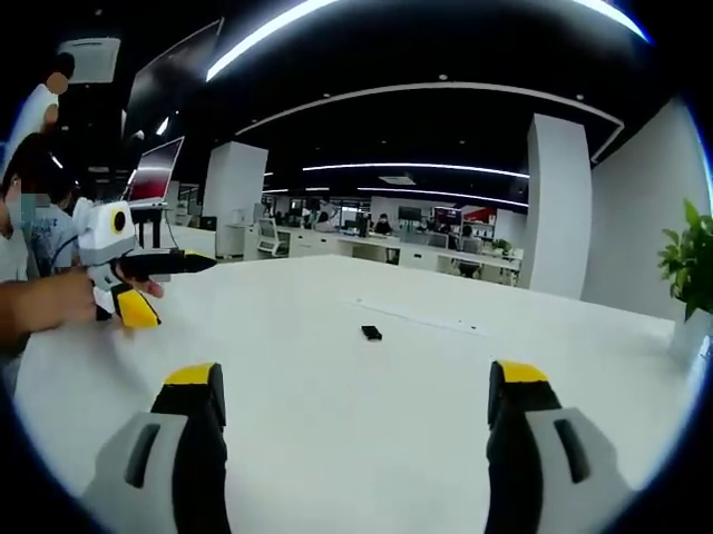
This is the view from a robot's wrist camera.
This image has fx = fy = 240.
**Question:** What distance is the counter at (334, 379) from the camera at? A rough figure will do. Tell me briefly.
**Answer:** From the lens, the counter at (334, 379) is about 21cm away.

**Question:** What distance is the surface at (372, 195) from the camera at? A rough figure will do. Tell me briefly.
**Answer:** From the lens, the surface at (372, 195) is about 480cm away.

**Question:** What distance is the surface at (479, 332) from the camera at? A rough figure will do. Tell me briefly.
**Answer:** From the lens, the surface at (479, 332) is about 35cm away.

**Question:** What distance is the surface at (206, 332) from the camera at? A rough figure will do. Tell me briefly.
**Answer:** From the lens, the surface at (206, 332) is about 26cm away.

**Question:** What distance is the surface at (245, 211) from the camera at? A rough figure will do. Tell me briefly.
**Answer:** From the lens, the surface at (245, 211) is about 428cm away.

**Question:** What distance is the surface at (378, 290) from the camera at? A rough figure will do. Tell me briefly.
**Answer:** From the lens, the surface at (378, 290) is about 56cm away.

